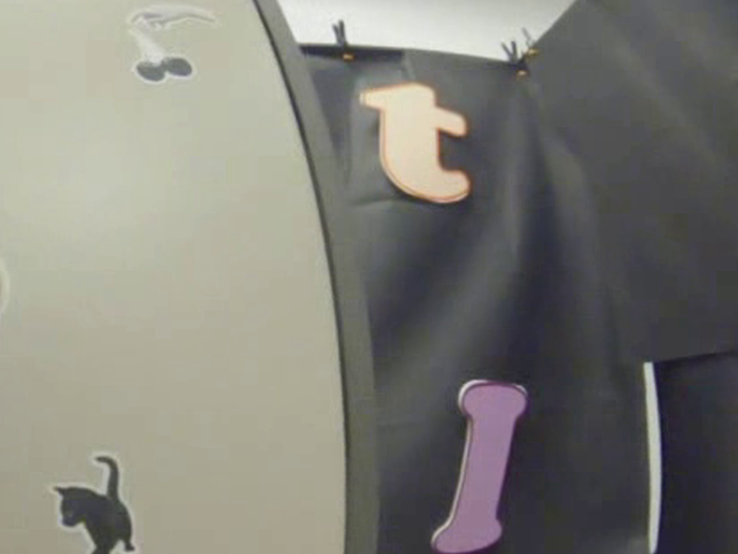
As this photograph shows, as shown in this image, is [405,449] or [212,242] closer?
[212,242]

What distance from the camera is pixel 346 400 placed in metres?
0.312

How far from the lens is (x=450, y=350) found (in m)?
0.968

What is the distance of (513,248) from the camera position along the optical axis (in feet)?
3.476

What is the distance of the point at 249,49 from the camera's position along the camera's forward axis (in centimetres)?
36.9

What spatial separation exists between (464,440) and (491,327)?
216 mm

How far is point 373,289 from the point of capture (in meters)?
0.956

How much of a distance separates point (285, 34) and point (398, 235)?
2.048 ft

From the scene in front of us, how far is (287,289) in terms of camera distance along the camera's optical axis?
0.314m

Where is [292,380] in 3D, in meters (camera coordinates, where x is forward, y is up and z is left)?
(0.299, -0.062, 0.040)

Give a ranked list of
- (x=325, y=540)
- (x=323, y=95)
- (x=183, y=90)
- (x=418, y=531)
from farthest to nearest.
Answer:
(x=323, y=95), (x=418, y=531), (x=183, y=90), (x=325, y=540)

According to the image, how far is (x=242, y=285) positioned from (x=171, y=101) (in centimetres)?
13.9

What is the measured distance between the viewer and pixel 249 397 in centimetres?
28.6

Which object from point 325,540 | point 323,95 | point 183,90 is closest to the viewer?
point 325,540

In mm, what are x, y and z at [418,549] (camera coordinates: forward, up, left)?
(877, -486, -123)

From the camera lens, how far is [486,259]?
1.037 m

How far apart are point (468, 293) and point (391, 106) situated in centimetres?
41.7

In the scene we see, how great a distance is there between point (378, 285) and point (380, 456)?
1.001ft

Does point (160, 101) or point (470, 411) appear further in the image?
point (470, 411)

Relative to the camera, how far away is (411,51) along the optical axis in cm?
119.4

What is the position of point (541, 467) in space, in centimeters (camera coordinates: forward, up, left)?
(96.9, -33.8, -34.2)

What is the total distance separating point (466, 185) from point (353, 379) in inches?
32.66

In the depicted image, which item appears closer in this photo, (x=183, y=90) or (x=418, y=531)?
(x=183, y=90)
